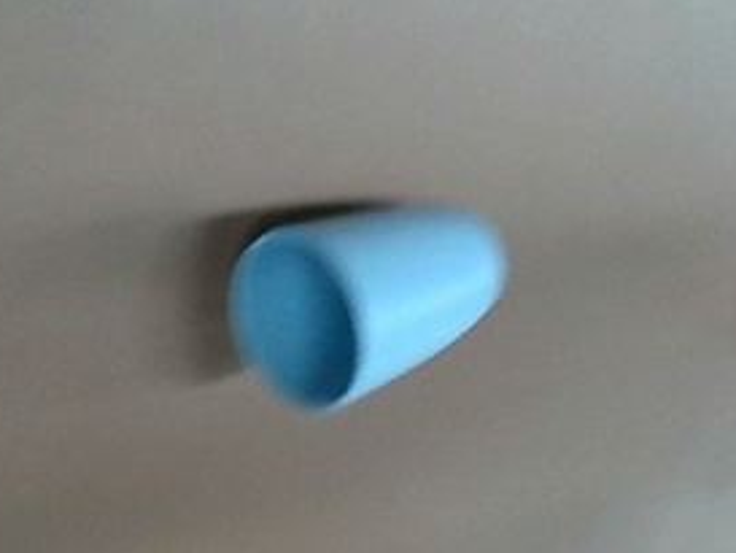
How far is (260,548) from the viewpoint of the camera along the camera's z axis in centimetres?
51.6

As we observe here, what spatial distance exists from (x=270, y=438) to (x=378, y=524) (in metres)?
0.113

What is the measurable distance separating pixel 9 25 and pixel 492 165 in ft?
0.888

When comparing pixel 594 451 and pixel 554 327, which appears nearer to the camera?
pixel 554 327

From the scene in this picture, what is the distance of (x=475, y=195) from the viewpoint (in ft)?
1.772

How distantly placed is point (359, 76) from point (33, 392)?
19.3 centimetres

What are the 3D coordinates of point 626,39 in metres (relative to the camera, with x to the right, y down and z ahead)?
(0.135, -0.126, 0.583)

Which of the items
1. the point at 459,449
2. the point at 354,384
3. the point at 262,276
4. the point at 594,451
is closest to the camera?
the point at 354,384

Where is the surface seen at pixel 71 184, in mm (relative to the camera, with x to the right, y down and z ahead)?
(-110, -34, 377)

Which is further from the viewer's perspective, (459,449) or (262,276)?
(459,449)

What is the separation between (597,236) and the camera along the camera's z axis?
2.054 feet

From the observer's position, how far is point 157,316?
0.425m

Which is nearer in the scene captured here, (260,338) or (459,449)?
(260,338)

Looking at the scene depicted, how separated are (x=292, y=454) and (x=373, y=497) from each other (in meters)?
0.076

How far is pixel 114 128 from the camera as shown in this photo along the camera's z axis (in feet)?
1.253

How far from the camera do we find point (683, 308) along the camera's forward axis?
726 millimetres

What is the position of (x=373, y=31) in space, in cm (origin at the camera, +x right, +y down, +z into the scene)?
(0.1, -10.5, 45.6)

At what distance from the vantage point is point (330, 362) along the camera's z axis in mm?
454

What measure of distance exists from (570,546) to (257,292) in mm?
384

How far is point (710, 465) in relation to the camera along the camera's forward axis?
0.840 meters

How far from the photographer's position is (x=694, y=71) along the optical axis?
0.637 m

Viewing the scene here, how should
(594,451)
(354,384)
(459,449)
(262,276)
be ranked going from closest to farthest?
(354,384) < (262,276) < (459,449) < (594,451)

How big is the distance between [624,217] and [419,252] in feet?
0.763
